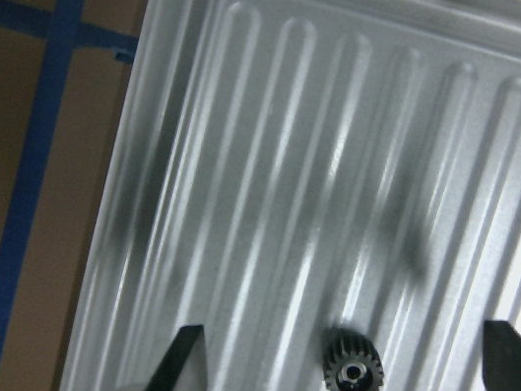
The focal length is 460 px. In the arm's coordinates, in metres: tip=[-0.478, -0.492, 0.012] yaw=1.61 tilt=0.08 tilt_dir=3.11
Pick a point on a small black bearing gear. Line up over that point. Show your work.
Small black bearing gear: at (352, 364)
Going straight down, the gripper lands at: (338, 319)
Gap right in the picture ≈ 0.004 m
Gap up in the picture ≈ -0.014 m
Picture right, in the arm's axes = (cos(yaw), sin(yaw)) = (cos(1.61), sin(1.61)) = (-0.039, 0.999)
Picture up, in the arm's axes = (-sin(yaw), cos(yaw)) = (-0.999, -0.039)
Move = gap right × picture right + gap up × picture up = 0.004 × (-0.039, 0.999) + (-0.014) × (-0.999, -0.039) = (0.014, 0.005) m
Target = tip + move = (-0.478, -0.492) + (0.014, 0.005) = (-0.464, -0.487) m
Distance to move = √(0.014² + 0.005²) = 0.015 m
Lined up before moving (within 0.02 m)? 0.015 < 0.02, so yes
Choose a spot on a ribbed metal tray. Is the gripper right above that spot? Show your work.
Ribbed metal tray: at (367, 143)
Going straight down, the gripper lands at: (338, 319)
Gap right in the picture ≈ 0.013 m
Gap up in the picture ≈ 0.067 m
Picture right, in the arm's axes = (cos(yaw), sin(yaw)) = (cos(1.61), sin(1.61)) = (-0.039, 0.999)
Picture up, in the arm's axes = (-sin(yaw), cos(yaw)) = (-0.999, -0.039)
Move = gap right × picture right + gap up × picture up = 0.013 × (-0.039, 0.999) + 0.067 × (-0.999, -0.039) = (-0.067, 0.010) m
Target = tip + move = (-0.478, -0.492) + (-0.067, 0.010) = (-0.545, -0.482) m
Distance to move = √((-0.067)² + 0.010²) = 0.068 m
Lined up (within 0.02 m)? 0.068 ≥ 0.02, so no
